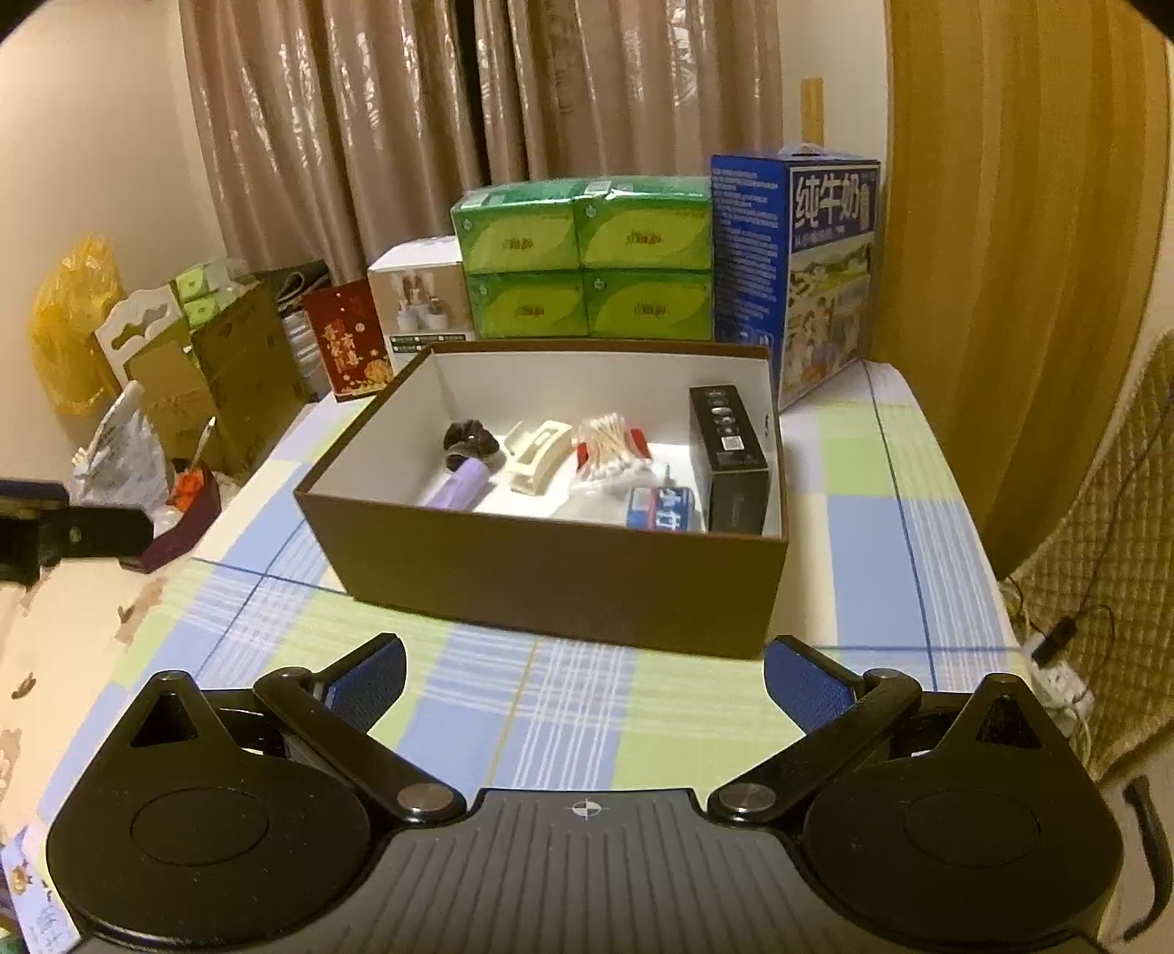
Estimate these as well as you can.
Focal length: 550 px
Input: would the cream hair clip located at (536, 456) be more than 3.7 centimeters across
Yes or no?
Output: Yes
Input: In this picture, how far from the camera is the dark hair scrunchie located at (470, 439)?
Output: 53.0 centimeters
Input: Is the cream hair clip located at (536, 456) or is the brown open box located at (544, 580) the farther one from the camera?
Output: The cream hair clip
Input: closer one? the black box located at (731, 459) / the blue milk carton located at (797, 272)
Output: The black box
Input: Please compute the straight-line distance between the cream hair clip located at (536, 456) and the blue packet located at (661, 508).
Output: 13.9 centimeters
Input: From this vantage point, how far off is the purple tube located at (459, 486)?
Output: 48.4 centimeters
